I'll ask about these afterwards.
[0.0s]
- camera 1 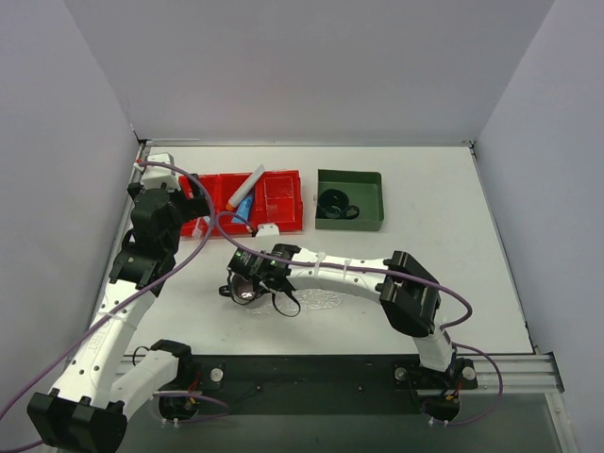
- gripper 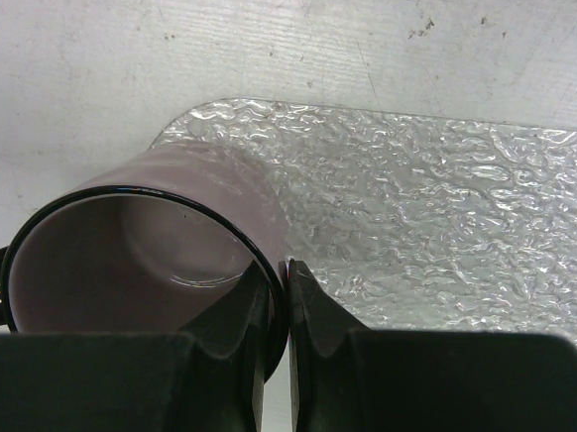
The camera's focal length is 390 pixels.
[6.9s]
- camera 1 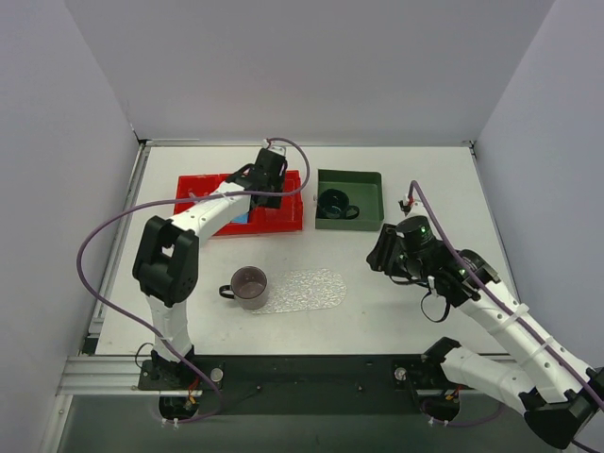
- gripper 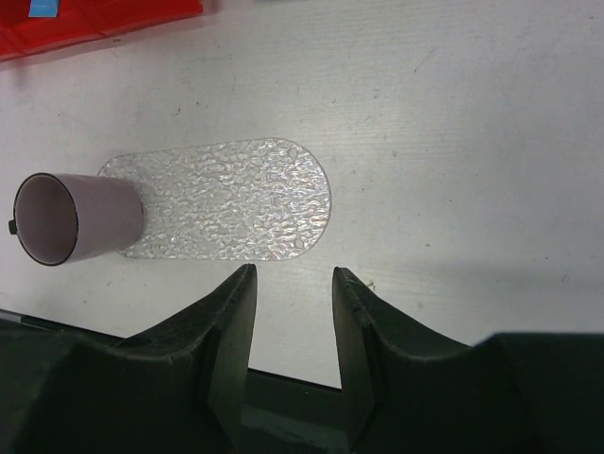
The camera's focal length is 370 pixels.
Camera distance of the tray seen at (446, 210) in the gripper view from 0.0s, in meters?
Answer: 0.199
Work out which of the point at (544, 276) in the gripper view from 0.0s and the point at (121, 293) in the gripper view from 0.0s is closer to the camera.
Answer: point at (121, 293) in the gripper view from 0.0s
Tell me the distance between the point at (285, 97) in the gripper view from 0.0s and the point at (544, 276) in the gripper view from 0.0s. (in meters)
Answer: 0.164
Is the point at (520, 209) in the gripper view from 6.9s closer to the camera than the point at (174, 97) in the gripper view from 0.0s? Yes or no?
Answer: no
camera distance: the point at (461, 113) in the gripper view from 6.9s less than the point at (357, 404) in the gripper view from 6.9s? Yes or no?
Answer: no
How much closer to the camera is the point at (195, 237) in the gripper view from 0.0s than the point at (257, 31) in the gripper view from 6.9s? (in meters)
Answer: 0.166
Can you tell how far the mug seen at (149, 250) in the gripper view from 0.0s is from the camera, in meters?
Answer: 0.178
